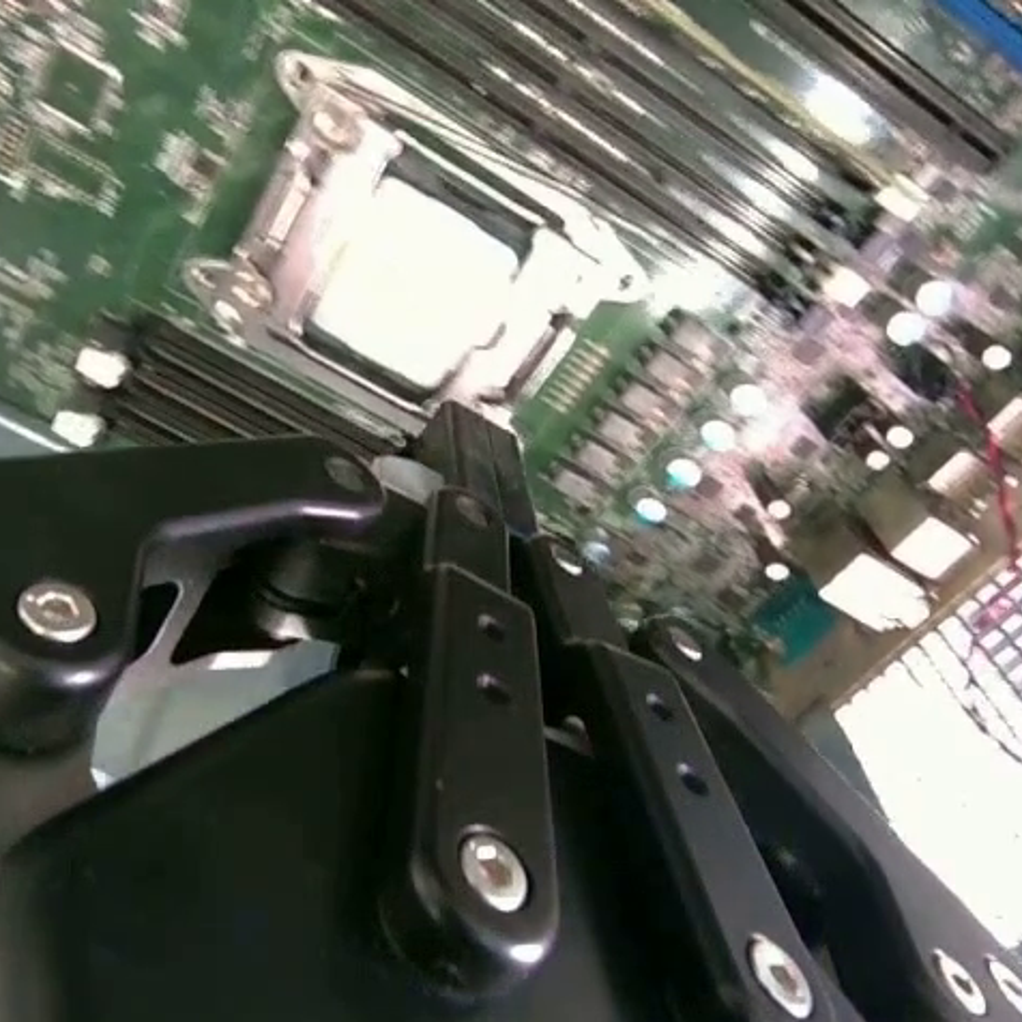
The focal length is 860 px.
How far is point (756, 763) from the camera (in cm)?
10.0
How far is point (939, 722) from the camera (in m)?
0.21
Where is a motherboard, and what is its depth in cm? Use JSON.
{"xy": [746, 252], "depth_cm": 21.1}
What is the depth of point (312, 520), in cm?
10.4
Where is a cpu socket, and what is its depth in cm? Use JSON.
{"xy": [409, 267], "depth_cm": 21.0}
